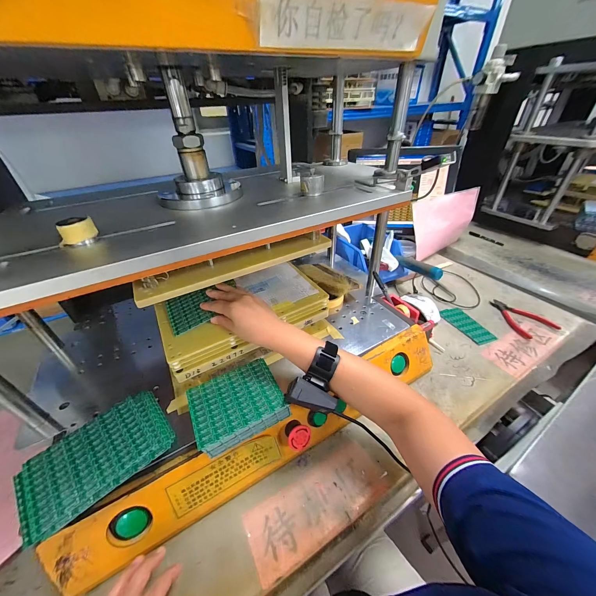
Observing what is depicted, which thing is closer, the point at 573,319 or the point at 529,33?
the point at 573,319

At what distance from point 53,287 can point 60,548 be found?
0.30m

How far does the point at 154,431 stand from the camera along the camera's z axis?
340mm

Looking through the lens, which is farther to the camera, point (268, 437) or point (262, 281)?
point (262, 281)

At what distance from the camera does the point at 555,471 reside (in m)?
0.50

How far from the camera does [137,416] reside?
0.35 m

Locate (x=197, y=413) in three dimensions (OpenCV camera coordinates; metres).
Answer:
(-0.142, 0.163, 0.362)

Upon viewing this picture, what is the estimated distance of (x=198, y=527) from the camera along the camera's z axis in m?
0.35

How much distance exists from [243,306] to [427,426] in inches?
11.44

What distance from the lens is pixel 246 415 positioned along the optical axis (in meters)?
0.36

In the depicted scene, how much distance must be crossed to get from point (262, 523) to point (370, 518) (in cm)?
15.5

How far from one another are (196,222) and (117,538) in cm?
43.7

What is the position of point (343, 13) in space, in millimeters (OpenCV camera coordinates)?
(45, -282, 254)

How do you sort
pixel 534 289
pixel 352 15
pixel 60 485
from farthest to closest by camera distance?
pixel 534 289
pixel 60 485
pixel 352 15

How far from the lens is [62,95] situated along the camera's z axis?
0.44 meters

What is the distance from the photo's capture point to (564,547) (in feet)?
0.63

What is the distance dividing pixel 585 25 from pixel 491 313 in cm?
113.1

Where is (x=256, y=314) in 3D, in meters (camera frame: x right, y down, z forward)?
(-0.063, 0.025, 0.386)

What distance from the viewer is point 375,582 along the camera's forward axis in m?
0.48

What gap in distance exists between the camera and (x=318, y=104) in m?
0.65

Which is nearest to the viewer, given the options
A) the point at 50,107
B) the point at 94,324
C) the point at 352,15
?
the point at 352,15

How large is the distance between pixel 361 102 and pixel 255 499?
207.8 centimetres

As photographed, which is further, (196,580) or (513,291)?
(513,291)
